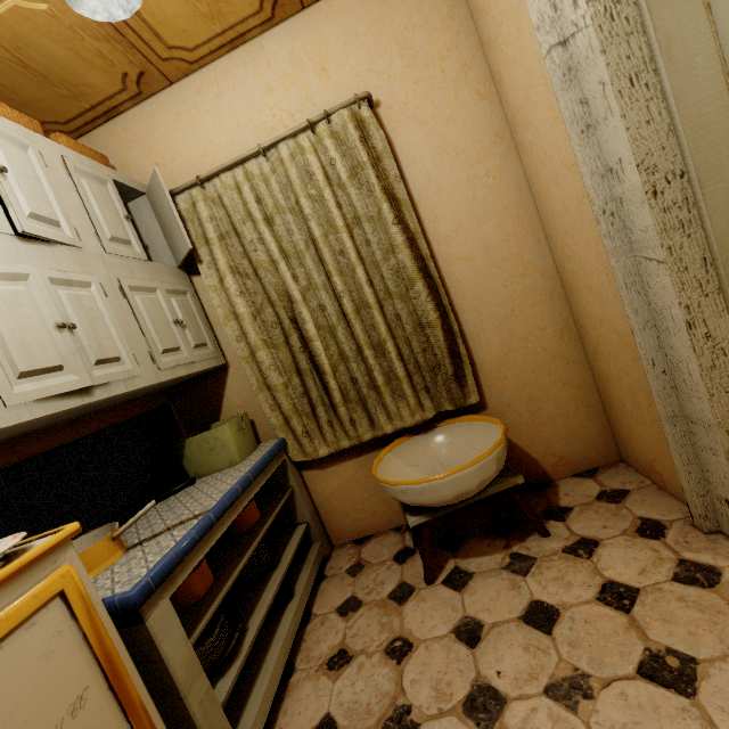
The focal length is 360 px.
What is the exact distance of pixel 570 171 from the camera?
4.98ft

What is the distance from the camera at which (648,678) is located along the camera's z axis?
106 centimetres

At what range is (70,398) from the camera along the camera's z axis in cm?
122

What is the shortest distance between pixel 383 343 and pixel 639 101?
1.37 m

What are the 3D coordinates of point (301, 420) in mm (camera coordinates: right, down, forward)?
(-381, 340, 2199)

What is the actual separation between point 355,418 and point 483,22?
2.08 metres

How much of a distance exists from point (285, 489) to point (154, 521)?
0.78 metres

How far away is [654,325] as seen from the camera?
1332 millimetres

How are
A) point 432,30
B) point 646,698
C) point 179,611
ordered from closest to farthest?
point 646,698
point 179,611
point 432,30

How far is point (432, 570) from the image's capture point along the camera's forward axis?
67.9 inches

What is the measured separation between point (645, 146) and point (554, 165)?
53cm

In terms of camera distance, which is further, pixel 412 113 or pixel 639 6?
pixel 412 113

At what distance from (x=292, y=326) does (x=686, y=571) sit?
2.04 meters

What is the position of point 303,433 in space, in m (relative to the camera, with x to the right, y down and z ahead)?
(-0.37, 0.41, 2.19)

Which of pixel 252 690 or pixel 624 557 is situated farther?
pixel 624 557

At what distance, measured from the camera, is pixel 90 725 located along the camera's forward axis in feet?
2.66

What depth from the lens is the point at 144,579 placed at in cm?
104

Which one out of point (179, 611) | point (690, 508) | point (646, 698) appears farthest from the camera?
point (690, 508)

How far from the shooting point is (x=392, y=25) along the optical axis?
1.90 metres

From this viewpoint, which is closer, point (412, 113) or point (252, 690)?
point (252, 690)

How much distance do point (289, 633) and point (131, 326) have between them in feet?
5.01

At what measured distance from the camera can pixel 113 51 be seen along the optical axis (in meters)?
1.76

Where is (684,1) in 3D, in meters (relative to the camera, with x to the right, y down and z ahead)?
(0.91, -1.04, 1.04)
